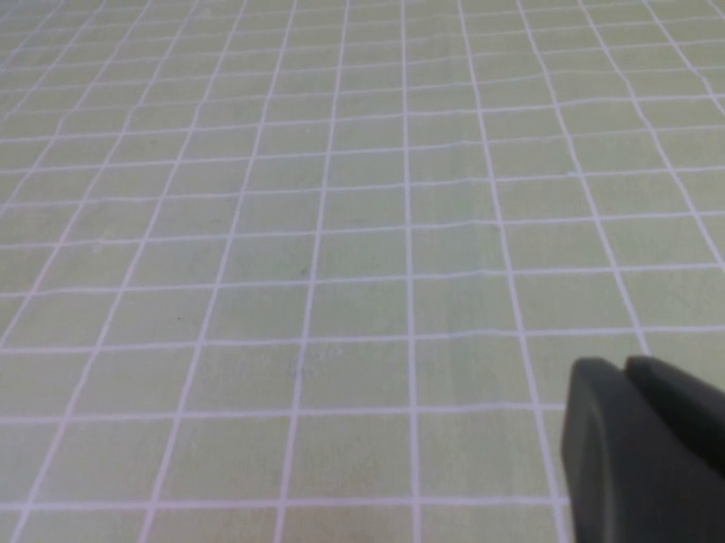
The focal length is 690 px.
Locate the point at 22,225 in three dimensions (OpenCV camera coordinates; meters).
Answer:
(-0.208, -0.037, 0.427)

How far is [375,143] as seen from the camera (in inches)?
18.44

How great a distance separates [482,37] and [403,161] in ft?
0.664

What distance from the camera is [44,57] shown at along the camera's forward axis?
62.5cm

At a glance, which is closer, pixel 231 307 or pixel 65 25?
pixel 231 307

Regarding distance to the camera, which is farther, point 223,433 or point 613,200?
point 613,200

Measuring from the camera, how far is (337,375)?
1.028 feet

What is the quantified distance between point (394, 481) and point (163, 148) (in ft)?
1.032

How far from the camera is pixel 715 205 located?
38.7 cm

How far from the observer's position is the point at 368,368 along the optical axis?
12.39 inches

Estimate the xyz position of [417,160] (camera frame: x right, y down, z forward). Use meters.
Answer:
(0.037, -0.082, 0.448)

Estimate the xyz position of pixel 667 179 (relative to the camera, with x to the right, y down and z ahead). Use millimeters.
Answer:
(181, -63, 409)

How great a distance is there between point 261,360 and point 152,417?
0.178 feet

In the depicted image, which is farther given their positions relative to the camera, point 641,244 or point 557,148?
point 557,148

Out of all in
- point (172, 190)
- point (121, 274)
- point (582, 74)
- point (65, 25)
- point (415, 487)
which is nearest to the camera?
point (415, 487)

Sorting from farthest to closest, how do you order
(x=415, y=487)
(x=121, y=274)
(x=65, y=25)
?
(x=65, y=25), (x=121, y=274), (x=415, y=487)

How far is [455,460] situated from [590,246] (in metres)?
0.156

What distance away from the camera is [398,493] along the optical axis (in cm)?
26.6

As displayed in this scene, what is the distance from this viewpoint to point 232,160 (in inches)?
18.31

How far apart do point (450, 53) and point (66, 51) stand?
0.349m

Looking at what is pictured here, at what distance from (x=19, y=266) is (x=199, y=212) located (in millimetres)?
105

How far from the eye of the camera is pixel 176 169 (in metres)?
0.462

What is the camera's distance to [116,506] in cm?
27.2
